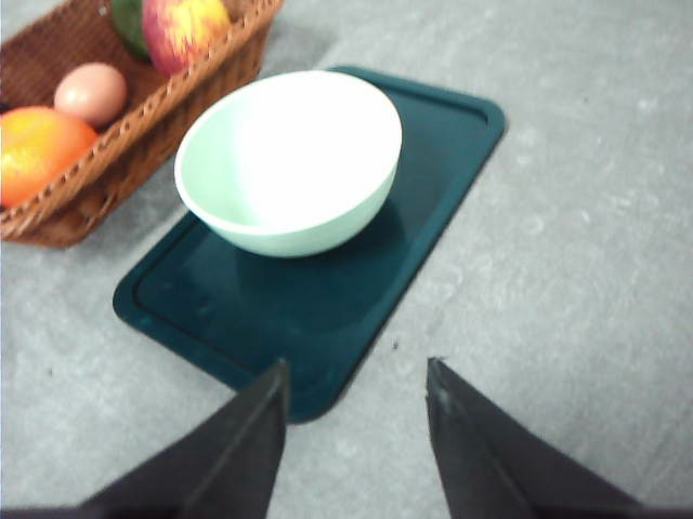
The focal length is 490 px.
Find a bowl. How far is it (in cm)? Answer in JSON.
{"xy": [287, 162], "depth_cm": 34.2}
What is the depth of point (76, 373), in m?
0.29
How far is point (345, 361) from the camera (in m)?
0.27
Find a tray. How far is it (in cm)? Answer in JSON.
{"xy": [326, 314], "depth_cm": 28.7}
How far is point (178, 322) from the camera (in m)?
0.30
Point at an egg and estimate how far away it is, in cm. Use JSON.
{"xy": [92, 91], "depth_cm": 37.4}
